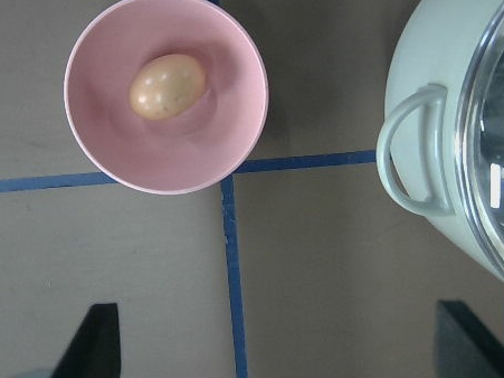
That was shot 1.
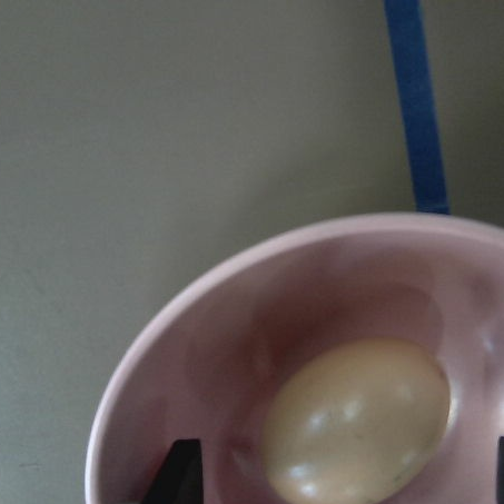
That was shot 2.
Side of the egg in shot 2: right.
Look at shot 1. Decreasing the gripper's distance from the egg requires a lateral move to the left.
